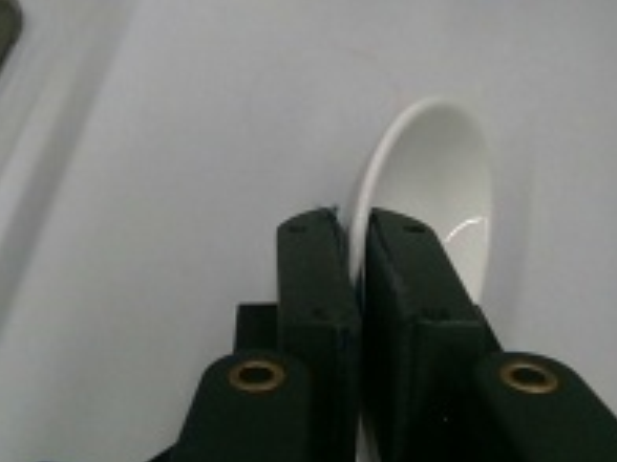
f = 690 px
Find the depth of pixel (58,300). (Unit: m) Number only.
0.156

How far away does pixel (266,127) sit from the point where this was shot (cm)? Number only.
17.4

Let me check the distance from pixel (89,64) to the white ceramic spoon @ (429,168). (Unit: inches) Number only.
4.1

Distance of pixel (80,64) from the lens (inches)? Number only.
7.4

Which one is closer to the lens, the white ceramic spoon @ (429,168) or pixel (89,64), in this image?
white ceramic spoon @ (429,168)

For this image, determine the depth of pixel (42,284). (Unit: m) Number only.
0.158

